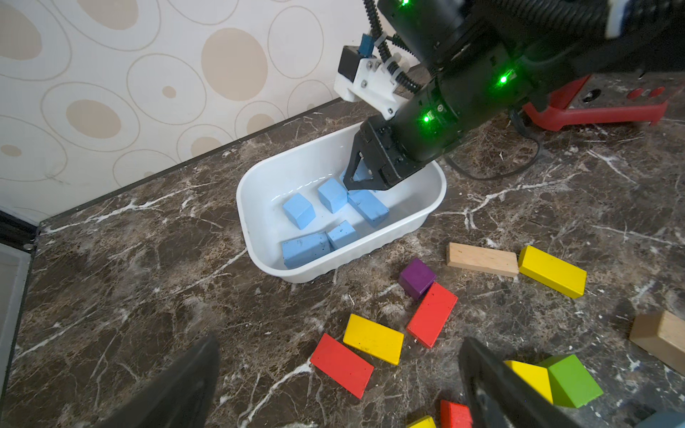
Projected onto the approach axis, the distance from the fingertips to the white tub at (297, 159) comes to 11 inches.
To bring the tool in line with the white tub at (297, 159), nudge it left.
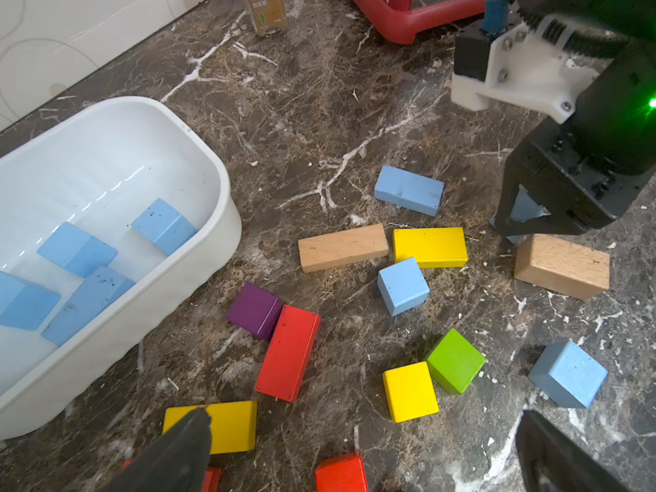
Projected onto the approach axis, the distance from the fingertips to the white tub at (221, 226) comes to 6 inches.
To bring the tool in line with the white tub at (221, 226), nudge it left.
